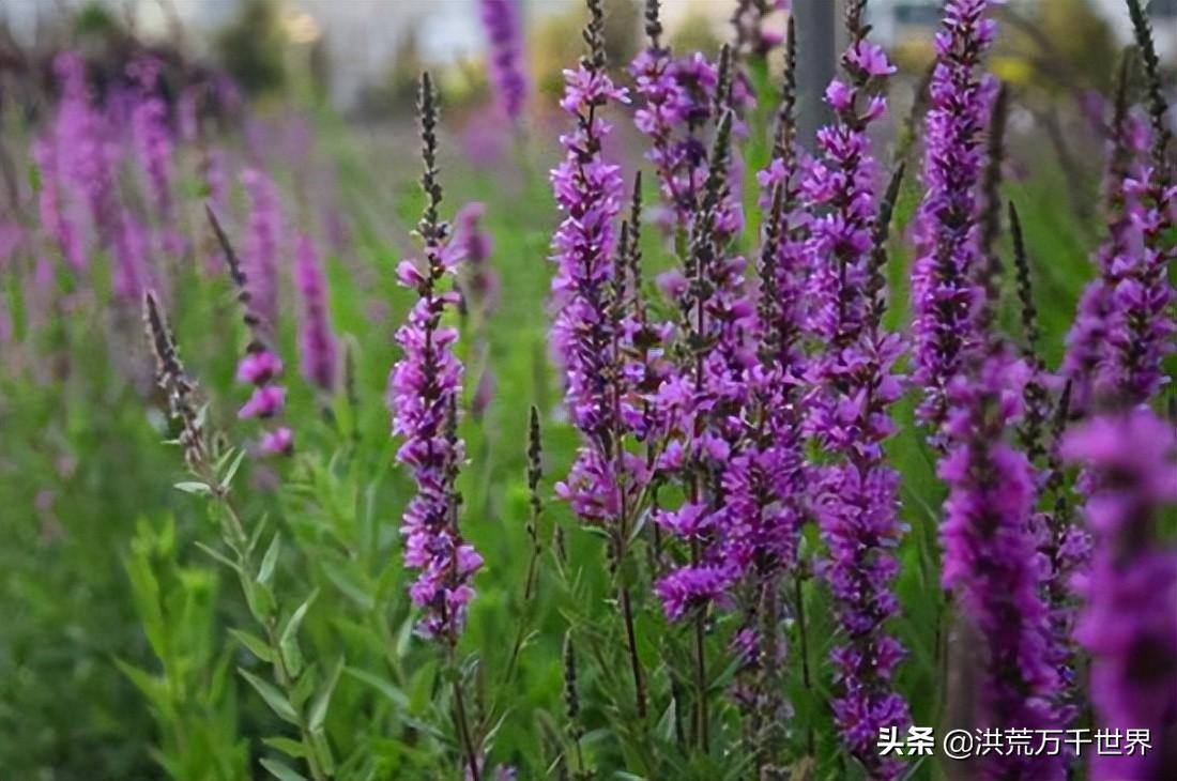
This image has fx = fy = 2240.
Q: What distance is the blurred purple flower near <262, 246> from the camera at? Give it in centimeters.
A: It's roughly 190.0 centimeters from the lens.
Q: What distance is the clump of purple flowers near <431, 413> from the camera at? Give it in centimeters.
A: It's roughly 96.5 centimeters from the lens.
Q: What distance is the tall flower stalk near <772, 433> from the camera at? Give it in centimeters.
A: It's roughly 95.9 centimeters from the lens.
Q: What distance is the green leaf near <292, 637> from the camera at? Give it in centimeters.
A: It's roughly 107.9 centimeters from the lens.
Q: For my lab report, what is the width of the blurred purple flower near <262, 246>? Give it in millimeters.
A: About 28 millimeters across.
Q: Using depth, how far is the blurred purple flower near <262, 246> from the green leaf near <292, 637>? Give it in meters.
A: That's roughly 0.866 meters.
